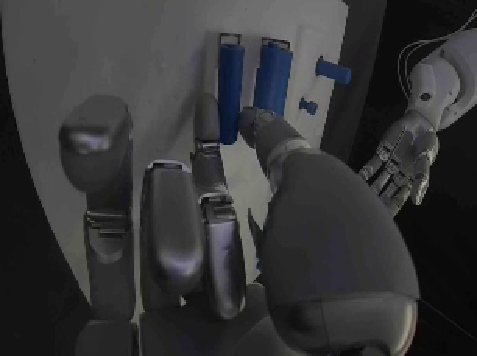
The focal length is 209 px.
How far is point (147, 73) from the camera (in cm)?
10.9
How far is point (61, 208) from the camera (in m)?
0.09
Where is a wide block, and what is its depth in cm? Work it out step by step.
Location: (273, 75)
Endpoints: (255, 74), (290, 80)
Size in the image = √((290 - 255)² + (80 - 74)²) = 36 px
Physical size ≈ 2.8 cm
Depth = focal length · physical size / size in the image = 209 · 2.8 / 36 = 16.3 cm
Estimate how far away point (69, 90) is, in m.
0.08
